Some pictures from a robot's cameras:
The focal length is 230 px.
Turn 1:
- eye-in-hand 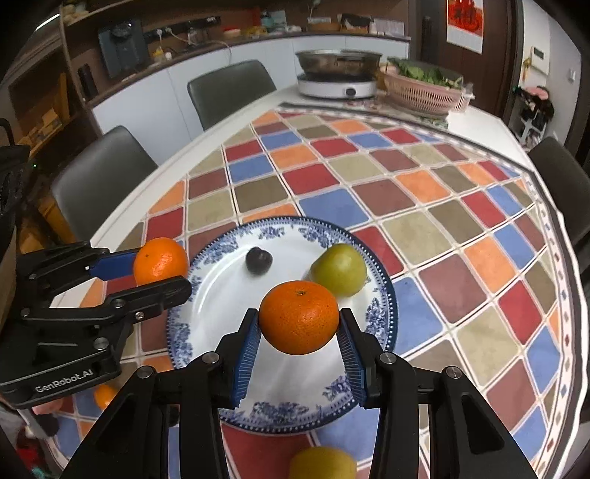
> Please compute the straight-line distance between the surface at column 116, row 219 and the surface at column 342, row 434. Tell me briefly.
Best guess: 48.1 centimetres.
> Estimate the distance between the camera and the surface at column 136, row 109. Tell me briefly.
I'd say 67.0 centimetres.
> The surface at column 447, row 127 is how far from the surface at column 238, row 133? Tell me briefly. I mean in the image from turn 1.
That's roughly 52.0 centimetres.
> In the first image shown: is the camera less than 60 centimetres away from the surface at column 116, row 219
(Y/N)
Y
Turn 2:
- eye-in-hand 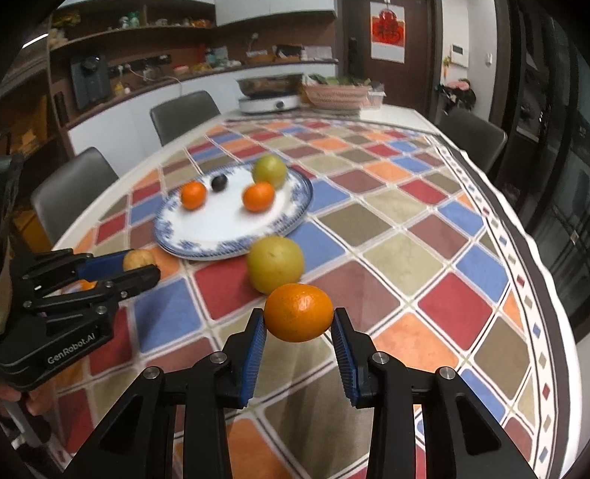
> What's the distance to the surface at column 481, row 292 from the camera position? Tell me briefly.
It's 17.7 centimetres away.
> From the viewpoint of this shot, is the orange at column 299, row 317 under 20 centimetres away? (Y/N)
Y
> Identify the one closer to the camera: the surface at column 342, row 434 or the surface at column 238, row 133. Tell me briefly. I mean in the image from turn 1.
It's the surface at column 342, row 434.
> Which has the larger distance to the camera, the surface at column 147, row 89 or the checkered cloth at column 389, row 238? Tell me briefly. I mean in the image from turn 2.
Probably the surface at column 147, row 89.
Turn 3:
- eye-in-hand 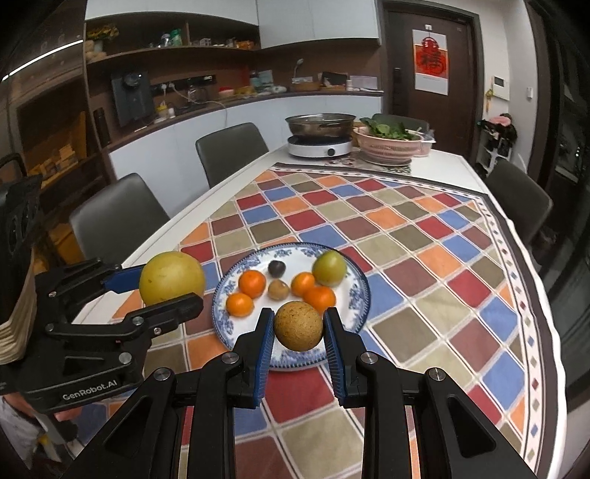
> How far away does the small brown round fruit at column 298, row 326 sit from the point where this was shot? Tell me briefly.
About 10.1 centimetres from the camera.
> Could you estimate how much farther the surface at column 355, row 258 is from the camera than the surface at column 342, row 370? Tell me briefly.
That's about 30.1 centimetres.
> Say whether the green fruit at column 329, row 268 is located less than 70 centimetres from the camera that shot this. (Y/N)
Y
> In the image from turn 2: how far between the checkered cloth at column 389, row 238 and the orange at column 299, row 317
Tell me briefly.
It's about 17.3 centimetres.
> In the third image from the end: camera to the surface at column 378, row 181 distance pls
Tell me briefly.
Close to 31.2 centimetres.
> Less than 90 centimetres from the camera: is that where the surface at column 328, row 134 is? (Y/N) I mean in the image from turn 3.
Y
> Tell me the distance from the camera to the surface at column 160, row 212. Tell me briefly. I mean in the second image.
Approximately 28.7 centimetres.
